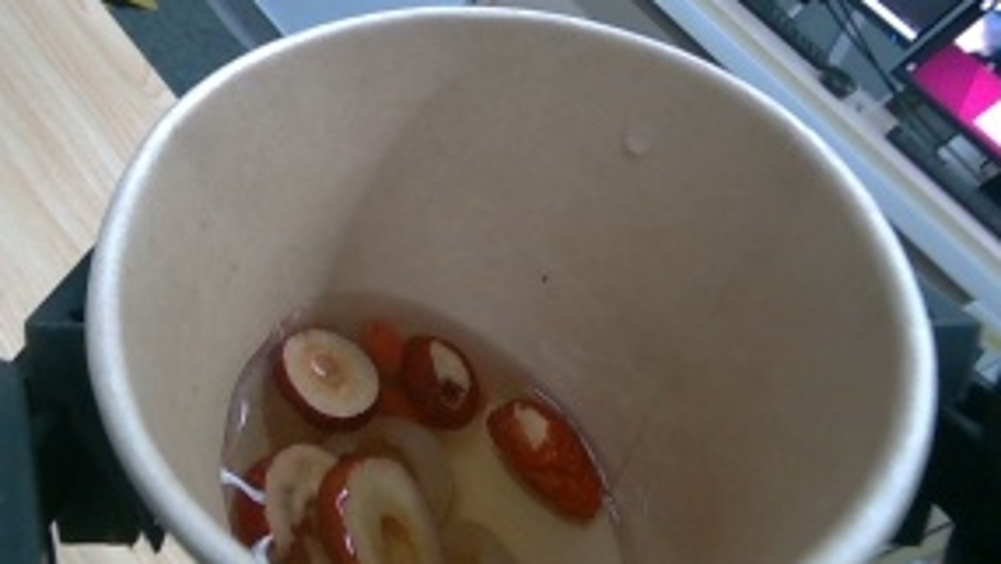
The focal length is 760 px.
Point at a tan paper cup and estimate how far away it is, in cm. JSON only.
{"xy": [498, 166], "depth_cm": 11.3}
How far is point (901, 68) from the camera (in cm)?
138.7
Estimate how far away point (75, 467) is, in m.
0.073
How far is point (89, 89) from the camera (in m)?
0.441
